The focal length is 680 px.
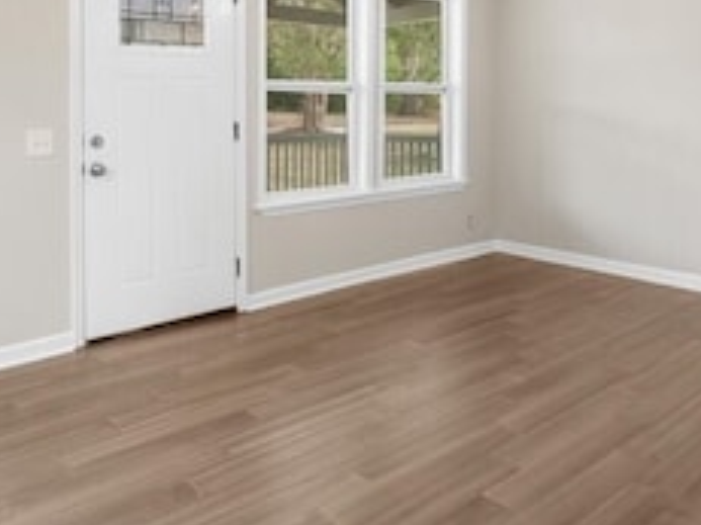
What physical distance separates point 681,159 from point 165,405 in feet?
12.3

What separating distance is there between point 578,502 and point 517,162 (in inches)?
144

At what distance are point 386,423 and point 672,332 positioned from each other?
1969mm

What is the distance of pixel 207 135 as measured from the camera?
385 cm

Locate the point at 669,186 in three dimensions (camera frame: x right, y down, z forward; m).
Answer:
(2.15, -0.60, 4.89)

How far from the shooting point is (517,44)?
5451 millimetres

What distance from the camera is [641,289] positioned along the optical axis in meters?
4.87

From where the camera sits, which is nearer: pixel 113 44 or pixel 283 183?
pixel 113 44

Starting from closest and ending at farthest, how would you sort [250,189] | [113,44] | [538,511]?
1. [538,511]
2. [113,44]
3. [250,189]

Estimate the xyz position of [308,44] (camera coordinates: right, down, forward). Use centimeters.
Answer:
(-31, -152, 443)

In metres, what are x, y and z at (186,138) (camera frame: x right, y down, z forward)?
(-0.96, -0.74, 3.76)

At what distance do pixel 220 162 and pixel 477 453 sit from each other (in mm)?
2145

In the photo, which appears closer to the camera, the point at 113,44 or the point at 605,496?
the point at 605,496

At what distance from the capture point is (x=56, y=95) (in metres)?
3.17

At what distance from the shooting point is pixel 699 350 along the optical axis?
149 inches

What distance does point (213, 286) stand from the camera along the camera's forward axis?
4075 mm

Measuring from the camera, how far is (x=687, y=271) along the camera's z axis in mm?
4928

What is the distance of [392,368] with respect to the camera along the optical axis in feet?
11.3

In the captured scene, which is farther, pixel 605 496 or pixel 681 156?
pixel 681 156

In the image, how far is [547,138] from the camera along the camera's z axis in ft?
17.9

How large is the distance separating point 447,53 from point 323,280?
217 centimetres

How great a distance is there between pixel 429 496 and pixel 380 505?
166 millimetres

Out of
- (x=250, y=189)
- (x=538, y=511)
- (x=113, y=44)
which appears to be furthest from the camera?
(x=250, y=189)
